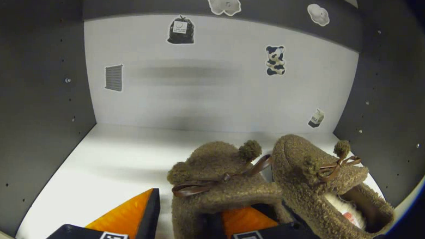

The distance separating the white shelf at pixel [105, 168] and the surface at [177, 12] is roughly 24.2 centimetres.
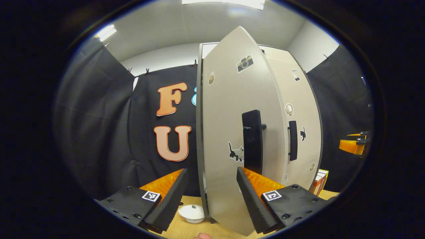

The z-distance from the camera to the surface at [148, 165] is 69.5 centimetres.
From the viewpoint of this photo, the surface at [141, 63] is 108.1 centimetres away.
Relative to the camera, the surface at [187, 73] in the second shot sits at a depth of 88.9 centimetres.
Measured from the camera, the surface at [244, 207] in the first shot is 10.2 centimetres away.
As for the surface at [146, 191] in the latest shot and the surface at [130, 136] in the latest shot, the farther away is the surface at [130, 136] in the latest shot.
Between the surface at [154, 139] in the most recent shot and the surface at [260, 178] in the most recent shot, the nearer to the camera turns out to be the surface at [260, 178] in the most recent shot.
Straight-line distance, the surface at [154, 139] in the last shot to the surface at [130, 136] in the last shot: 21.6 centimetres.
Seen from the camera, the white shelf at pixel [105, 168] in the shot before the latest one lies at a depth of 17.5 centimetres.
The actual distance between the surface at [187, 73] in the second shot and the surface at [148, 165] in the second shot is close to 100.1 centimetres.
